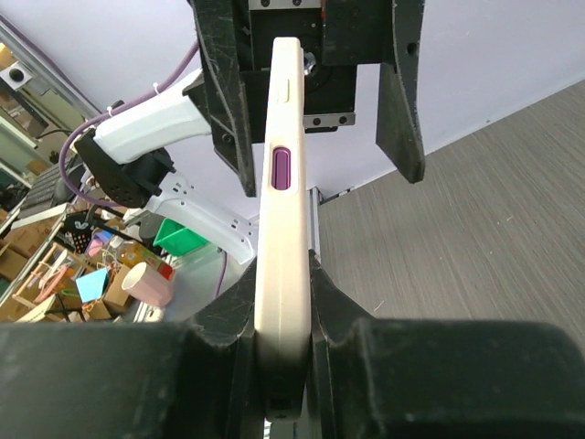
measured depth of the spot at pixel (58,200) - 0.716 meters
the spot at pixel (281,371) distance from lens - 0.080 meters
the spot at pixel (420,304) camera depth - 0.542 meters
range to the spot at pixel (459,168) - 0.678 meters
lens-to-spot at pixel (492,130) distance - 0.695 meters
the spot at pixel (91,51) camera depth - 0.694 meters
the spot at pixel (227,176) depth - 0.881 meters
